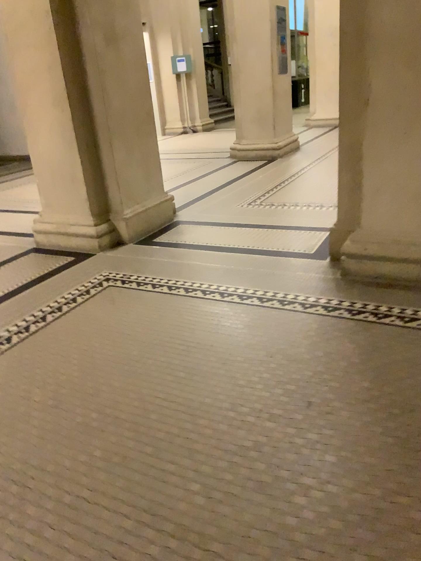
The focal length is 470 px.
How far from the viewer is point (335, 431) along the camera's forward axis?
1.63 m

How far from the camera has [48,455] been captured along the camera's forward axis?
5.46 feet

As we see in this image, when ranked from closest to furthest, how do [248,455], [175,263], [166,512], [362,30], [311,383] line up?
[166,512] < [248,455] < [311,383] < [362,30] < [175,263]

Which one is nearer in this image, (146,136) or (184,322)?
(184,322)

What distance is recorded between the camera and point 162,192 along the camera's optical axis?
429 centimetres

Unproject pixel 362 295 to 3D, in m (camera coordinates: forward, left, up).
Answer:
(2.58, -0.84, -0.12)

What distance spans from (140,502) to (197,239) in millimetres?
2579

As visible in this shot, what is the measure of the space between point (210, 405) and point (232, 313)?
30.5 inches

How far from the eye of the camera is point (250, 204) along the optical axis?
4.64 m

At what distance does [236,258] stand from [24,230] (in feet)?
7.70

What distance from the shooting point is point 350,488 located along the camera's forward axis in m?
1.40

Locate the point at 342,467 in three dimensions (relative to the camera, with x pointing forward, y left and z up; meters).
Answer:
(1.49, -0.42, -0.61)

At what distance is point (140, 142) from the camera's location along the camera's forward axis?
3902 mm

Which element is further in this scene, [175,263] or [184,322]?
[175,263]

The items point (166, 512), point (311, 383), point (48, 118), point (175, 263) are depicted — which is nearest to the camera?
point (166, 512)

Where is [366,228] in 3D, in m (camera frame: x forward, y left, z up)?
(2.81, -0.94, 0.28)

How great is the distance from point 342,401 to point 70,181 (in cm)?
286

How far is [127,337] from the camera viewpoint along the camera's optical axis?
242 centimetres

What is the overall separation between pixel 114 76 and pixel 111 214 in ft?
3.44

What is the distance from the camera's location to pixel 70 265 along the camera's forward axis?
3.55 metres

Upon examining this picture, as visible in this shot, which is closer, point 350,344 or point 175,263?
point 350,344

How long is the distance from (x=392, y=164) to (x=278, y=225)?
4.74ft

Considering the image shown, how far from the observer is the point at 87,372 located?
2.15 m
